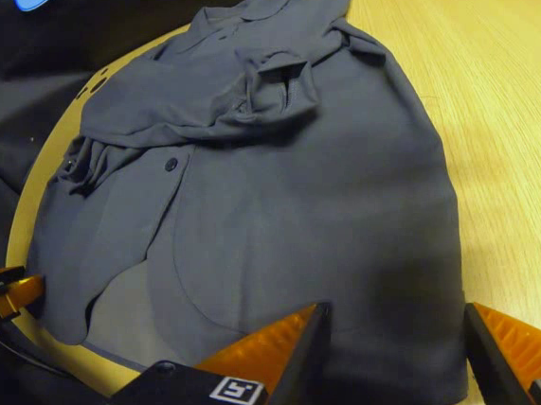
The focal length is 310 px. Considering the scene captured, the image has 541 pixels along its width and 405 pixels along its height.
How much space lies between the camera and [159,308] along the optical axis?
0.663 ft

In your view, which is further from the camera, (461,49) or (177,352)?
(461,49)

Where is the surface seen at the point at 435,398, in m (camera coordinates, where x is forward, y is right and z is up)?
(0.104, 0.066, -0.113)

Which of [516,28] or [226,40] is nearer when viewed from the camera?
[516,28]

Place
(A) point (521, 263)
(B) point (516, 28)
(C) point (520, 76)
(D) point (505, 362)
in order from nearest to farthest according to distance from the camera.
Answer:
1. (D) point (505, 362)
2. (A) point (521, 263)
3. (C) point (520, 76)
4. (B) point (516, 28)

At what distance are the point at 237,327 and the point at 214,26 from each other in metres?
0.518

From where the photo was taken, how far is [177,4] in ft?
1.645

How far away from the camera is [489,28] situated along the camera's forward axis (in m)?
0.216

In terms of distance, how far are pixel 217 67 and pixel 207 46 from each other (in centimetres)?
11.6

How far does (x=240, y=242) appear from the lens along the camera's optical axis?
0.199 metres

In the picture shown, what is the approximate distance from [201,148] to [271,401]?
0.788 feet

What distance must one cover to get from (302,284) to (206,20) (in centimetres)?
55.7

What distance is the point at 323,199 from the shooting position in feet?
0.617

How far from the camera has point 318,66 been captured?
26.7cm

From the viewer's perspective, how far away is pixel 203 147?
0.273 m

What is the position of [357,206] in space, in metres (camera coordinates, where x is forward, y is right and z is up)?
(0.175, 0.051, -0.003)

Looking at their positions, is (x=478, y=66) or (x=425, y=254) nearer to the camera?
(x=425, y=254)

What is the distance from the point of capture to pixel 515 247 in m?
0.122

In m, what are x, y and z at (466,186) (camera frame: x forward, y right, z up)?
(0.153, 0.115, 0.010)

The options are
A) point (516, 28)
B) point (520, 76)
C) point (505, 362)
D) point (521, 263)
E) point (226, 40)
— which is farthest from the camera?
point (226, 40)

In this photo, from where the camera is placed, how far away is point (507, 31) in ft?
0.666

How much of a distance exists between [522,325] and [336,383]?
9.8 cm

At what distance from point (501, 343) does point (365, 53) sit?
0.904 ft
